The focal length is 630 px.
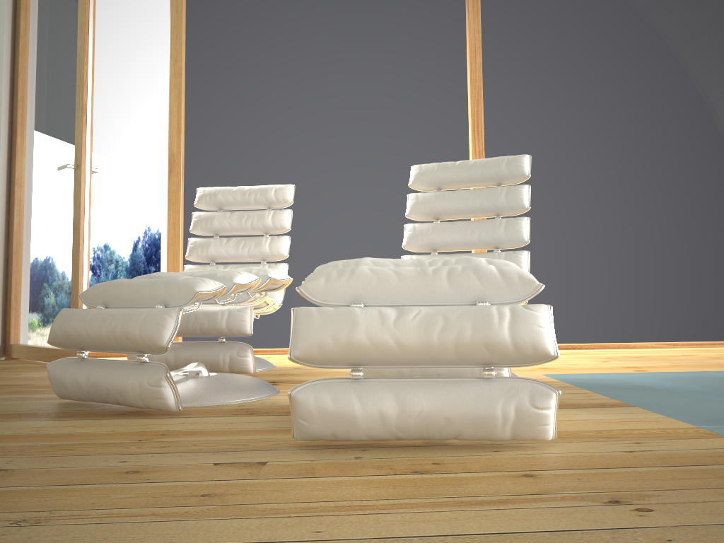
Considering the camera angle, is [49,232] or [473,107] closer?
[49,232]

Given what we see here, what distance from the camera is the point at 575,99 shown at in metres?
4.04

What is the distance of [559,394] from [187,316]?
1.75m

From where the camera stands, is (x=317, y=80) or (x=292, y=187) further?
(x=317, y=80)

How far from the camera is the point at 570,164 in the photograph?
4004 mm

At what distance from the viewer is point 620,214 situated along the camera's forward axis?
400cm

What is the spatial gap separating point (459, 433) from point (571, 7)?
11.9ft

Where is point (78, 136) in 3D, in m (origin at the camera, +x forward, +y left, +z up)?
(3.17, 1.44, 0.59)

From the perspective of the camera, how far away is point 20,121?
373 centimetres

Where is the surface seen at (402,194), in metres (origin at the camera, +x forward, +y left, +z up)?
(3.92, -0.25, 0.37)

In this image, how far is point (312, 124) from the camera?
12.9 feet

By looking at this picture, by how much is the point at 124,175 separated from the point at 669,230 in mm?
26469

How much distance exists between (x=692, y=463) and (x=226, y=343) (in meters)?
1.91

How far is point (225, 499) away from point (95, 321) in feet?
3.48

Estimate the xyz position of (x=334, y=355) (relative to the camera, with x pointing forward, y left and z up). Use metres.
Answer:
(1.32, 0.06, -0.22)

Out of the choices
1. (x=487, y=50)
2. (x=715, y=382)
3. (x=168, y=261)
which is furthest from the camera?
(x=487, y=50)

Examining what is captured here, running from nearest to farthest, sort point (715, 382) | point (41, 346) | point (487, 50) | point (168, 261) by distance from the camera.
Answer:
point (715, 382), point (41, 346), point (168, 261), point (487, 50)

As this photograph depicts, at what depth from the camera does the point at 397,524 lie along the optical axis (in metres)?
0.87

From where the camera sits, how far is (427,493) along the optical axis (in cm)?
102

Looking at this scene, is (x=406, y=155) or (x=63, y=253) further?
(x=406, y=155)

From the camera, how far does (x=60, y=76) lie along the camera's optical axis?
3.39 metres

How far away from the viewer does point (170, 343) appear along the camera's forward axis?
5.63ft

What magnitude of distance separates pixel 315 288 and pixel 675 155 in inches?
136
